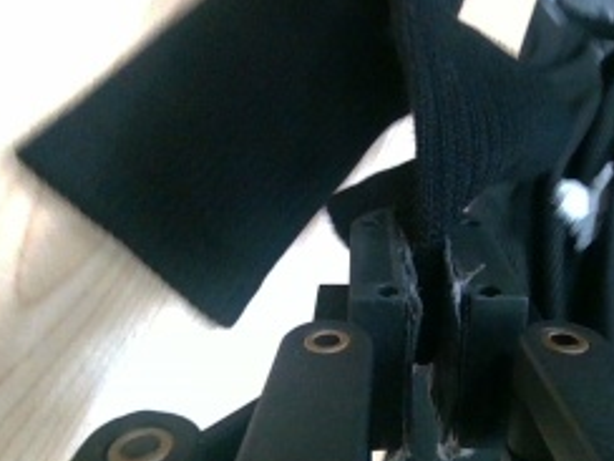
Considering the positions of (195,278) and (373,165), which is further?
(373,165)

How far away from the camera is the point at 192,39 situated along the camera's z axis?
17.4cm

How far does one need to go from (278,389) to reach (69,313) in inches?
4.04

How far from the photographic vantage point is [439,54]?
115 mm

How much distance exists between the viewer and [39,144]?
0.150 meters

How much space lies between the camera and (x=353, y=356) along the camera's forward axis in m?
0.068

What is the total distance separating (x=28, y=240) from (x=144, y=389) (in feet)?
0.161

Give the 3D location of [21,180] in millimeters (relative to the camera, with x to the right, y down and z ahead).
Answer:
(-72, -13, 147)

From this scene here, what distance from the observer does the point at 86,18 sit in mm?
160

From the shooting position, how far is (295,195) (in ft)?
0.608

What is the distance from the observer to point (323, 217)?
19.0 cm

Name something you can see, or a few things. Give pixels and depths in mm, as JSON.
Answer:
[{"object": "flat black sock", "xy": [207, 149], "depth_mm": 172}]

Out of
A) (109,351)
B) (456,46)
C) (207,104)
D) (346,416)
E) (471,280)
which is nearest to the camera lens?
(346,416)

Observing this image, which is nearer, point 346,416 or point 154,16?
point 346,416

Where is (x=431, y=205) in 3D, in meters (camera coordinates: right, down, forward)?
(0.023, -0.005, 0.099)

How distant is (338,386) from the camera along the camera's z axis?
0.063 meters

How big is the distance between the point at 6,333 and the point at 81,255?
0.025 metres

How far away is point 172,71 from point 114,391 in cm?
9.4
